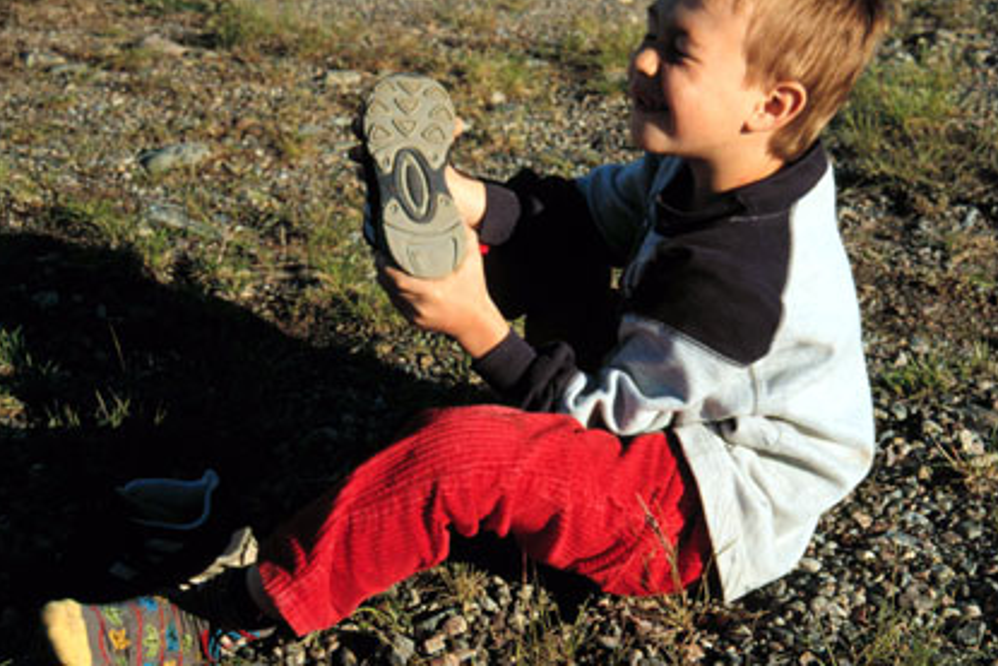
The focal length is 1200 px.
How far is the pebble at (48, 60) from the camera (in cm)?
570.1
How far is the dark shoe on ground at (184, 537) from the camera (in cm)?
281.6
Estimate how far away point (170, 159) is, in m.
4.773
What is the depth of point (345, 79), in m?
5.711
